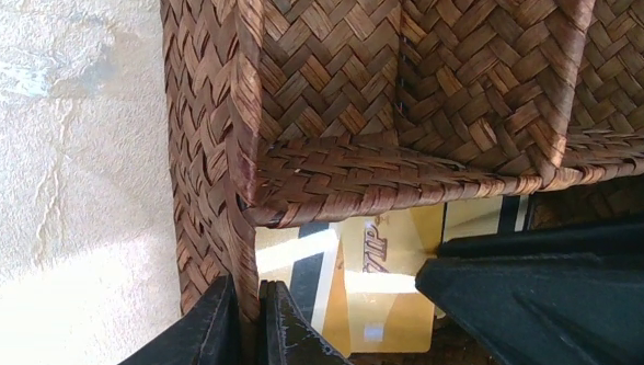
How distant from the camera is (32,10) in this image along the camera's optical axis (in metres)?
0.136

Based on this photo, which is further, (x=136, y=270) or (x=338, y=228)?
(x=338, y=228)

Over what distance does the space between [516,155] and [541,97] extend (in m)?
0.018

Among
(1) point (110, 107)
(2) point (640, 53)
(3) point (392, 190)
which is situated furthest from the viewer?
(2) point (640, 53)

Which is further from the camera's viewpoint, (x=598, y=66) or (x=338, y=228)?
(x=598, y=66)

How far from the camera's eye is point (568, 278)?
0.499 feet

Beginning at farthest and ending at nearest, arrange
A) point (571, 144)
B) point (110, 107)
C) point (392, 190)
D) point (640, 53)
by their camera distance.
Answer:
point (640, 53) → point (571, 144) → point (110, 107) → point (392, 190)

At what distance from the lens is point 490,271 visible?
167 mm

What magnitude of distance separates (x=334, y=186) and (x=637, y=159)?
0.104 meters

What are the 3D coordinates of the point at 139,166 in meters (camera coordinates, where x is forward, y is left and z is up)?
(0.163, 0.065, 0.006)

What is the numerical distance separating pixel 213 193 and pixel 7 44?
81mm

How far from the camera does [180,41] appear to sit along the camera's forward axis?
135 millimetres

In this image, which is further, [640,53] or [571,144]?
[640,53]

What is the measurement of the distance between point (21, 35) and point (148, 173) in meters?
0.058

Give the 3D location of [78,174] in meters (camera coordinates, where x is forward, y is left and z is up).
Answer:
(0.154, 0.083, 0.003)

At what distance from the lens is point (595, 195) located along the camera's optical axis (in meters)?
0.214

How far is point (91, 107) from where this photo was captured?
0.495 feet

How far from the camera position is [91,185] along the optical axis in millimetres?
157

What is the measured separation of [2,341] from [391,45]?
18.1 centimetres

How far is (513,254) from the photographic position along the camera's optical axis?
0.192 meters

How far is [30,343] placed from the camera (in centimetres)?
15.9

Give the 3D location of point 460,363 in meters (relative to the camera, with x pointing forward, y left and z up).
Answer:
(0.209, -0.060, -0.080)
